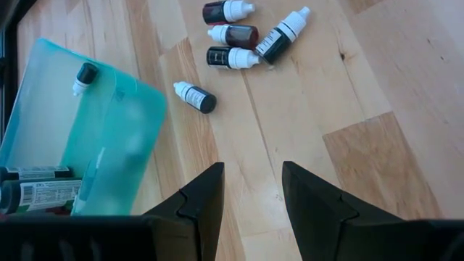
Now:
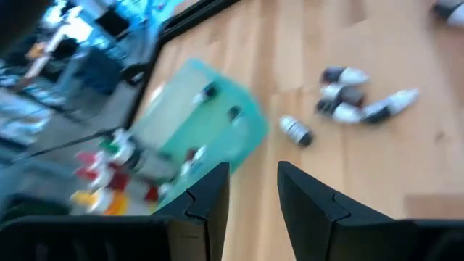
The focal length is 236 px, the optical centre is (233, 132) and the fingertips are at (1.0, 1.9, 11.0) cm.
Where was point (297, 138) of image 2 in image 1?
[196, 105]
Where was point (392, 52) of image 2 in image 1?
out of view
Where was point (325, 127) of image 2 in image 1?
[225, 79]
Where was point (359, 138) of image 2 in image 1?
[264, 83]
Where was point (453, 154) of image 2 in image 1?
[361, 72]
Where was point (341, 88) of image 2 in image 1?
[227, 27]
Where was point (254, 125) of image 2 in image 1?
[151, 102]
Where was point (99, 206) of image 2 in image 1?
out of view
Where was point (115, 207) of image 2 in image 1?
out of view
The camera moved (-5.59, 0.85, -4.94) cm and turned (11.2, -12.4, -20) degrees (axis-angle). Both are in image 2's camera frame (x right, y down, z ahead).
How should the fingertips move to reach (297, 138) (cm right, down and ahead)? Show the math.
Same point in image 1: (196, 105)
Lens distortion: small
Without the rotation = (196, 105) rotated by (-11.2, 12.4, 20) degrees = (250, 149)
Parallax in x = 250 - 297 = -47 px
Pixels from centre = 250 - 233 = 17 px
Depth = (focal length * move right - pixels from centre * move ahead) / parallax = (236 * (-5.59) - 17 * (-4.94)) / (-47) = (-1319.24 - (-83.98)) / (-47) = -1235.26 / (-47) = 26.3 cm
Right of the camera = (x - centre x) * depth / focal length = (297 - 233) * 26.3 / 236 = 7.1 cm
Down from the camera = (y - centre y) * depth / focal length = (138 - 132) * 26.3 / 236 = 0.7 cm
From the fingertips = (right, down, depth) - fingertips = (7.1, 0.7, 26.3) - (1.0, 1.9, 11.0) = (6.1, -1.2, 15.3) cm
Between the fingers? no
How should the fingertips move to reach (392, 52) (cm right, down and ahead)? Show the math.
Same point in image 1: out of view, so can't triangulate
Depth: about 26.0 cm
Right of the camera: about 17.8 cm
Down from the camera: about -9.0 cm
From the fingertips = (right, down, depth) - fingertips = (17.8, -9.0, 26.0) - (1.0, 1.9, 11.0) = (16.8, -10.9, 15.0) cm
Between the fingers? no
